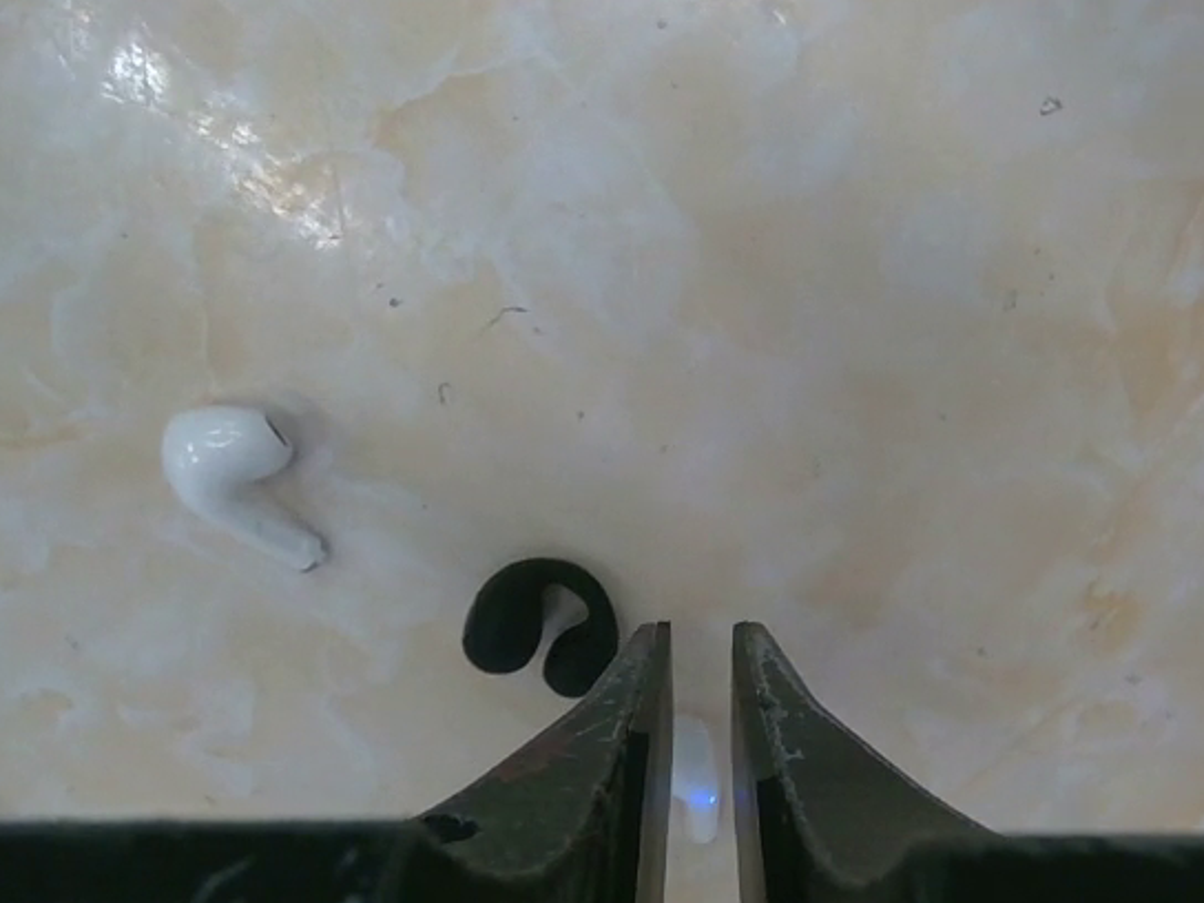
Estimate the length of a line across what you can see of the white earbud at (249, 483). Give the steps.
Physical span ≈ 1.8 cm
Opposite edges: (224, 527), (280, 432)
Span in pixels = √((280 − 224)² + (527 − 432)²) = 110 px
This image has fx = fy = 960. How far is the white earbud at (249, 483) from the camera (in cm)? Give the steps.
Distance = focal length × physical span ÷ span in pixels = 960 × 1.8 ÷ 110 = 15.7 cm
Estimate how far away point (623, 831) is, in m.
0.080
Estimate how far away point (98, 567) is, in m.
0.166
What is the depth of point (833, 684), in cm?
18.0
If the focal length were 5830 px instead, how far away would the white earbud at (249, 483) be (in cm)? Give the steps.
Distance = focal length × physical span ÷ span in pixels = 5830 × 1.8 ÷ 110 = 95.4 cm
